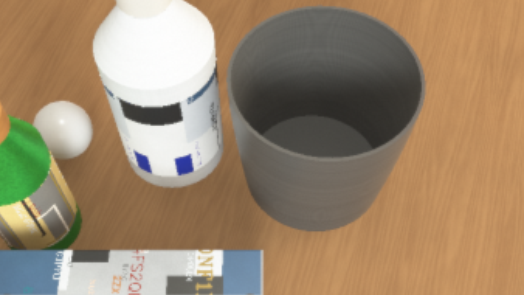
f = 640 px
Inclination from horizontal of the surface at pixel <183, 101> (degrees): 90
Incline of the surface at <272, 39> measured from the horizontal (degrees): 87
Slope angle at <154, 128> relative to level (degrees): 90
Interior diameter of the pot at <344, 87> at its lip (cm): 10.7
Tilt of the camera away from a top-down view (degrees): 34
